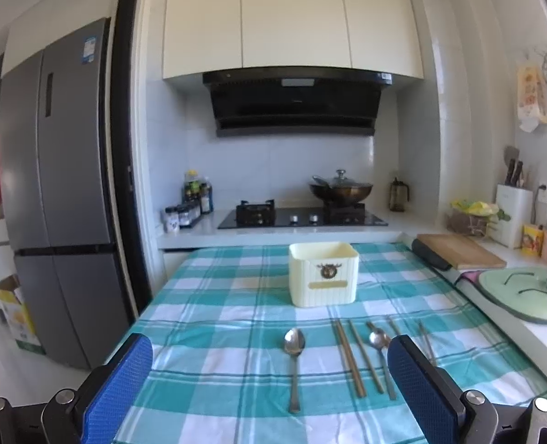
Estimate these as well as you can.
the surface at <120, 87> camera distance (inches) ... 35.6
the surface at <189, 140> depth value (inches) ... 62.5
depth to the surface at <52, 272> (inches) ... 43.4
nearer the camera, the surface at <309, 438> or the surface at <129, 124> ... surface at <309, 438>
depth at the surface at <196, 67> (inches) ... 45.3
